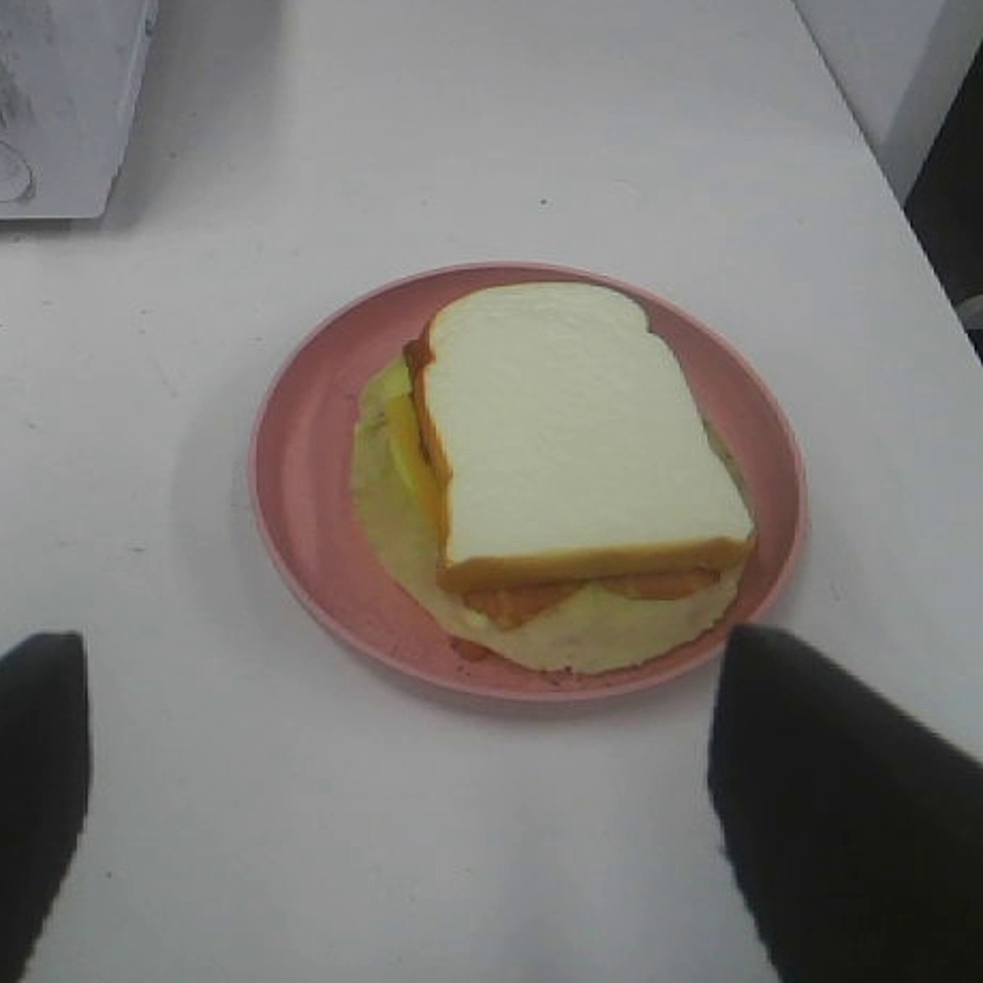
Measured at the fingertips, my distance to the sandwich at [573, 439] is 27.3 centimetres.
